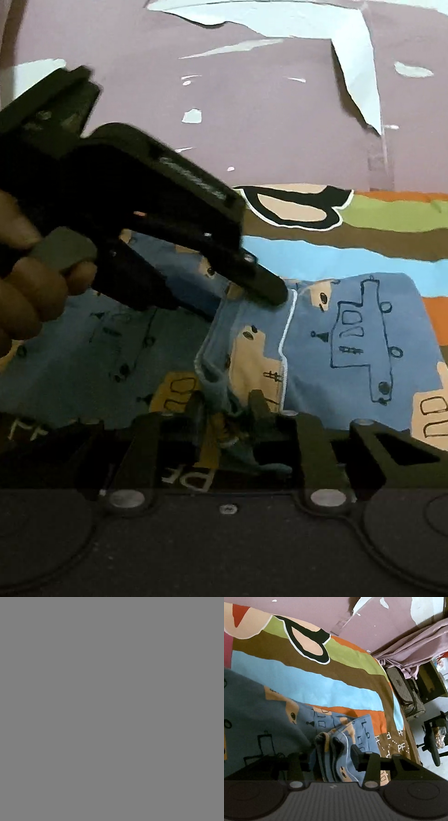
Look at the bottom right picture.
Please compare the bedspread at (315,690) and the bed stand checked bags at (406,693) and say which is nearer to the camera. The bedspread, it seems.
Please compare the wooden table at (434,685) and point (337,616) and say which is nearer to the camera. Point (337,616), it seems.
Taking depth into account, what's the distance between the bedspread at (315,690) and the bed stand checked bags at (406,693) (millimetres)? The distance is about 553 mm.
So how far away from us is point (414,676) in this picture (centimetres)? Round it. It's roughly 63 cm from the lens.
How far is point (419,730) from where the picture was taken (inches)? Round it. Roughly 66 in from the viewpoint.
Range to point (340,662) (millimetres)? 301 mm from the camera.
